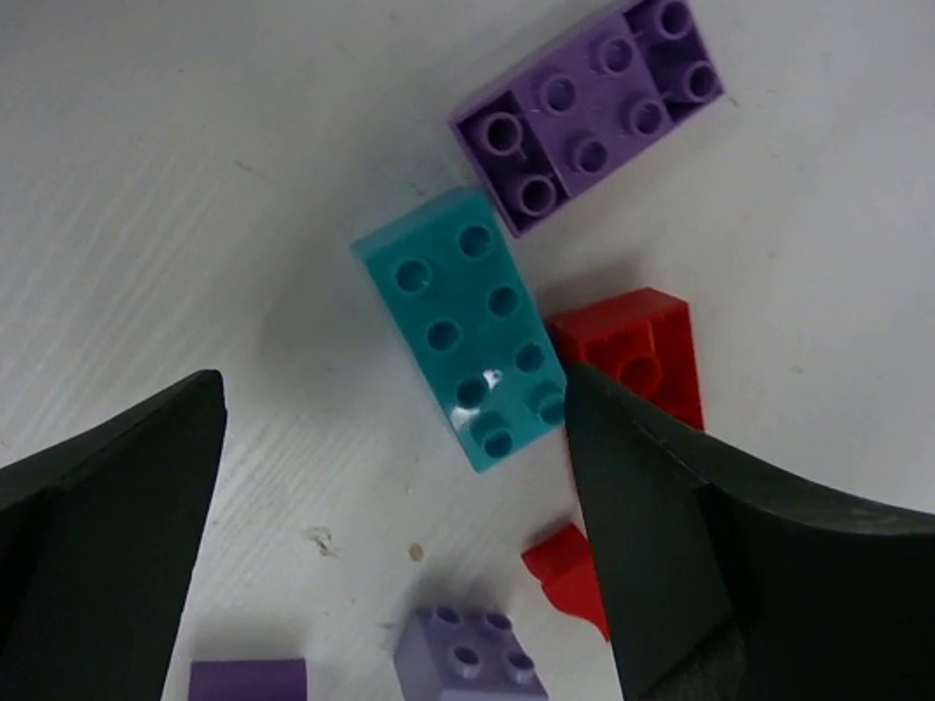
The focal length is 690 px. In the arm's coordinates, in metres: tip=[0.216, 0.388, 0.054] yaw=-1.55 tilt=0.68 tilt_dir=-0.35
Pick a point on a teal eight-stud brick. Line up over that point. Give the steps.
Teal eight-stud brick: pixel (440, 265)
Spot straight below the gripper: (365, 344)
Offset right in the image ≈ 0.013 m
Offset up in the image ≈ 0.024 m
Image right, in the arm's axes = (cos(yaw), sin(yaw)) = (cos(-1.55), sin(-1.55)) = (0.021, -1.000)
Image up, in the arm's axes = (-sin(yaw), cos(yaw)) = (1.000, 0.021)
Move = offset right × image right + offset up × image up = 0.013 × (0.021, -1.000) + 0.024 × (1.000, 0.021) = (0.024, -0.012) m
Goal = tip + move = (0.216, 0.388) + (0.024, -0.012) = (0.240, 0.376) m
Distance to move = √(0.024² + (-0.012)²) = 0.027 m
Already lined up (within 0.02 m)? 0.027 ≥ 0.02, so no
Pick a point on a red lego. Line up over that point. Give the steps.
Red lego: pixel (634, 335)
Spot straight below the gripper: (365, 344)
Offset right in the image ≈ 0.064 m
Offset up in the image ≈ 0.002 m
Image right, in the arm's axes = (cos(yaw), sin(yaw)) = (cos(-1.55), sin(-1.55)) = (0.021, -1.000)
Image up, in the arm's axes = (-sin(yaw), cos(yaw)) = (1.000, 0.021)
Move = offset right × image right + offset up × image up = 0.064 × (0.021, -1.000) + 0.002 × (1.000, 0.021) = (0.003, -0.064) m
Goal = tip + move = (0.216, 0.388) + (0.003, -0.064) = (0.219, 0.324) m
Distance to move = √(0.003² + (-0.064)²) = 0.064 m
Already lined up (within 0.02 m)? 0.064 ≥ 0.02, so no
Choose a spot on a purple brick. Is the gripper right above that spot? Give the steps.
Purple brick: pixel (224, 684)
Spot straight below the gripper: (365, 344)
Offset right in the image ≈ -0.044 m
Offset up in the image ≈ -0.089 m
Image right, in the arm's axes = (cos(yaw), sin(yaw)) = (cos(-1.55), sin(-1.55)) = (0.021, -1.000)
Image up, in the arm's axes = (-sin(yaw), cos(yaw)) = (1.000, 0.021)
Move = offset right × image right + offset up × image up = -0.044 × (0.021, -1.000) + (-0.089) × (1.000, 0.021) = (-0.090, 0.042) m
Goal = tip + move = (0.216, 0.388) + (-0.090, 0.042) = (0.126, 0.430) m
Distance to move = √((-0.090)² + 0.042²) = 0.099 m
Lined up (within 0.02 m)? 0.099 ≥ 0.02, so no
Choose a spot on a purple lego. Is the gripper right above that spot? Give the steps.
Purple lego: pixel (595, 98)
Spot straight below the gripper: (365, 344)
Offset right in the image ≈ 0.051 m
Offset up in the image ≈ 0.060 m
Image right, in the arm's axes = (cos(yaw), sin(yaw)) = (cos(-1.55), sin(-1.55)) = (0.021, -1.000)
Image up, in the arm's axes = (-sin(yaw), cos(yaw)) = (1.000, 0.021)
Move = offset right × image right + offset up × image up = 0.051 × (0.021, -1.000) + 0.060 × (1.000, 0.021) = (0.061, -0.050) m
Goal = tip + move = (0.216, 0.388) + (0.061, -0.050) = (0.277, 0.338) m
Distance to move = √(0.061² + (-0.050)²) = 0.079 m
Lined up (within 0.02 m)? 0.079 ≥ 0.02, so no
